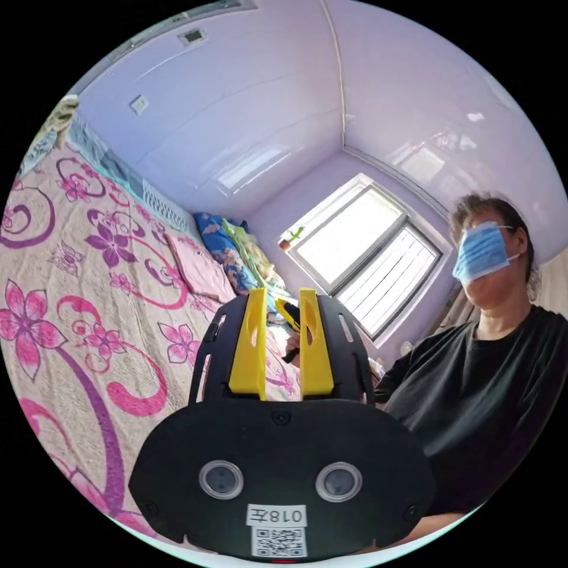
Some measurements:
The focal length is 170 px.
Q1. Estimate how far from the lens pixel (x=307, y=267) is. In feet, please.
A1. Looks like 6.4 ft.

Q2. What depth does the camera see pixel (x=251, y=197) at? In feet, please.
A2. Roughly 6.5 ft from the viewpoint.

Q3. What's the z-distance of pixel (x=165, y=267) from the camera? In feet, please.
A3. The depth is 1.8 ft.

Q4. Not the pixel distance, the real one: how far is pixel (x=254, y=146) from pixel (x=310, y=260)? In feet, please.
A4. 4.9 ft

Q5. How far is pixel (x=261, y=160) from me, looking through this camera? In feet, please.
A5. Estimated at 5.3 ft.

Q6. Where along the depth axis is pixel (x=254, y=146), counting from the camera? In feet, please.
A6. Somewhere near 4.6 ft.

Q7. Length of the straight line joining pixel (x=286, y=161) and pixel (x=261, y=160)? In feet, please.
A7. Around 1.3 ft, point to point.

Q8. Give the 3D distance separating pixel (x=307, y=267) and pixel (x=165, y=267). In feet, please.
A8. The distance is about 5.3 ft.

